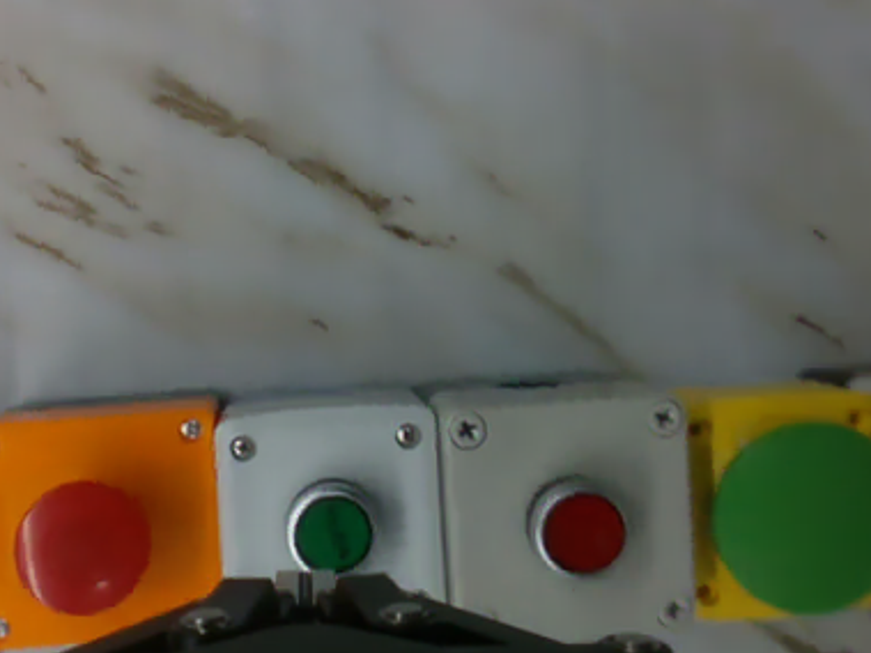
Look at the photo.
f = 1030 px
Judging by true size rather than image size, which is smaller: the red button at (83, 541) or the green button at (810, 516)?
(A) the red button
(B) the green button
(A)
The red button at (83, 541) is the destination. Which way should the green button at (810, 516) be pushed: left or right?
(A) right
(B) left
(B)
